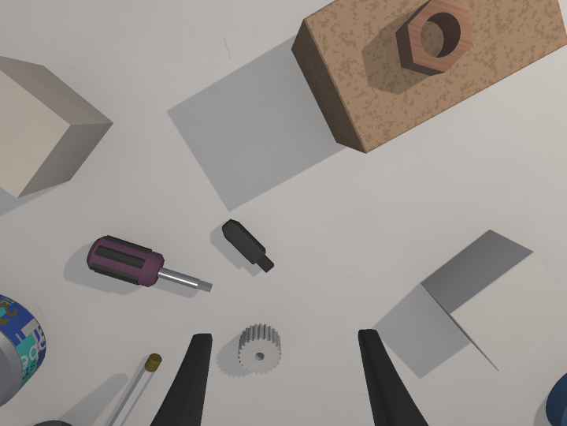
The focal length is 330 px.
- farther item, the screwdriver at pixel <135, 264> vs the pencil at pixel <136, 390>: The pencil
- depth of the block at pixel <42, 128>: 172 mm
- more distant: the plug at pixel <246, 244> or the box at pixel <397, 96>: The plug
